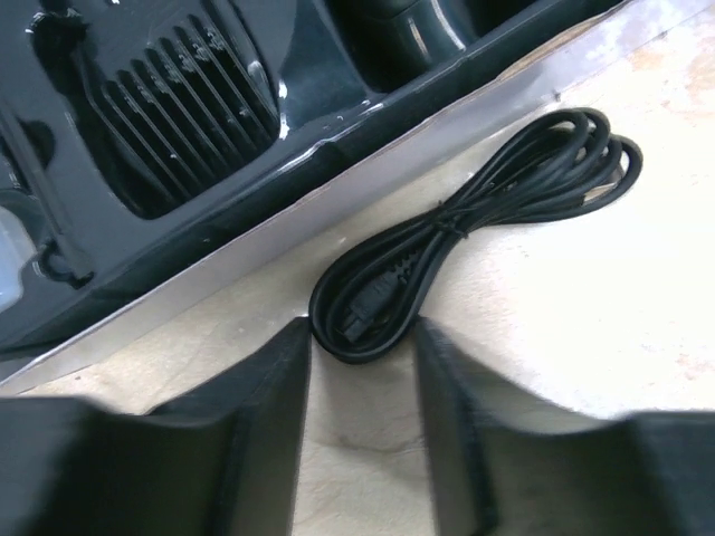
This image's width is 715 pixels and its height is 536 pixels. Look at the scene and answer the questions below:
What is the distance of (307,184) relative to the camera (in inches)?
4.10

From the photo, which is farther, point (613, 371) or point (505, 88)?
point (613, 371)

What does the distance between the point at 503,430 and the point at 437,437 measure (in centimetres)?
5.0

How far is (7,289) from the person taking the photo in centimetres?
11.9

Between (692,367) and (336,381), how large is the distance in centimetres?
11.7

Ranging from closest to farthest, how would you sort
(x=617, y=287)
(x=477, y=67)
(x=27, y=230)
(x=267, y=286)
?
(x=477, y=67) → (x=27, y=230) → (x=617, y=287) → (x=267, y=286)

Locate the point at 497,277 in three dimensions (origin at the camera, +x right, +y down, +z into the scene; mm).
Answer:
(44, 1, 147)

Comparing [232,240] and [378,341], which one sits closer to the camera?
[232,240]

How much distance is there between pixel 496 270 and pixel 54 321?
13.1cm

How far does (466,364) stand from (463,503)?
0.033m

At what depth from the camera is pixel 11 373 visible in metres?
0.119

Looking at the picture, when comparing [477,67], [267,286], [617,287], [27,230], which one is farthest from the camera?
[267,286]

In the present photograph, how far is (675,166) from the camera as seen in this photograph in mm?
135

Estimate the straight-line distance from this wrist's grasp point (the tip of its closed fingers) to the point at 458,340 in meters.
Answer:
0.033

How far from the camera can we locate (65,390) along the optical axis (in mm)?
181

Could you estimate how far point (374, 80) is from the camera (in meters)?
0.098

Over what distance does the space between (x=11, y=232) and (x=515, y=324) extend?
15.3 cm

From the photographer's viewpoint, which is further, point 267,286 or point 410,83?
point 267,286

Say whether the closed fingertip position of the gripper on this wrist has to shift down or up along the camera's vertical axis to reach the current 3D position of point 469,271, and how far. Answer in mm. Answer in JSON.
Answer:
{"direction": "up", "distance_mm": 19}

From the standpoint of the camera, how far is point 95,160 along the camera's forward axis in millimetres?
112

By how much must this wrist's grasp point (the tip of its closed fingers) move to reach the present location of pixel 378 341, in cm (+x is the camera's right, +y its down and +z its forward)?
(0.5, 0.4, -0.5)

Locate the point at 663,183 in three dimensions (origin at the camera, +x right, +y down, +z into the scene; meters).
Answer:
(0.093, -0.029, 0.136)

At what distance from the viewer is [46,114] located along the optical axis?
114mm

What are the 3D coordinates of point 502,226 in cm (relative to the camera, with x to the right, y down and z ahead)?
(4.5, -1.6, 14.6)

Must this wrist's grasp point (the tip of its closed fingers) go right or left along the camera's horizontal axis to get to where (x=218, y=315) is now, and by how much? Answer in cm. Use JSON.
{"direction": "left", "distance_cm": 5.4}

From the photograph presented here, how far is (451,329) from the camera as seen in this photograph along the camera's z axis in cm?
15.1

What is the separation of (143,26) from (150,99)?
0.019 meters
